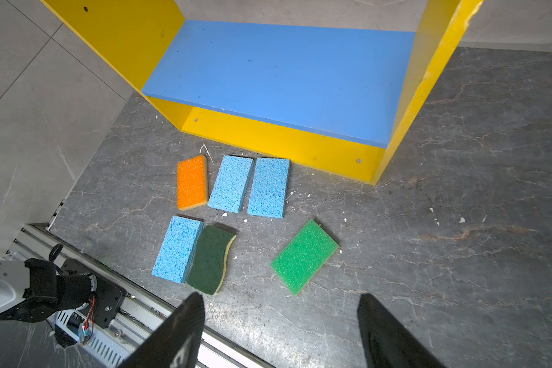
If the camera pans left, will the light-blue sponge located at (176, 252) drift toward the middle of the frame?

yes

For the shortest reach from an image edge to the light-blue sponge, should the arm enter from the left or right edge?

left

